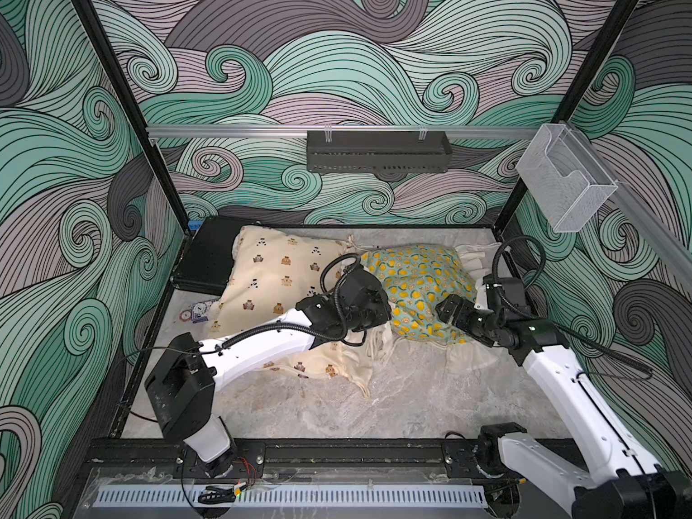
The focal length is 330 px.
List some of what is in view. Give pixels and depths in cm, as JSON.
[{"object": "black base mounting rail", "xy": [288, 459], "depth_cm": 76.2}]
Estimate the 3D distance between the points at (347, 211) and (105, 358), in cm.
85.9
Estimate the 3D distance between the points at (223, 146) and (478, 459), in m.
1.077
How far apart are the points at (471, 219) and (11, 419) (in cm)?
137.3
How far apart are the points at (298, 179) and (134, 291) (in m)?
0.615
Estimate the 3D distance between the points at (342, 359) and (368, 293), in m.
0.360
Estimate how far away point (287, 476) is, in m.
0.734
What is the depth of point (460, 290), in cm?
93.3
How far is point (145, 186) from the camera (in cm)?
101.4
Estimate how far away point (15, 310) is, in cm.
59.5
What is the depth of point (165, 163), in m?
1.075
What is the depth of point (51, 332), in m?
0.675
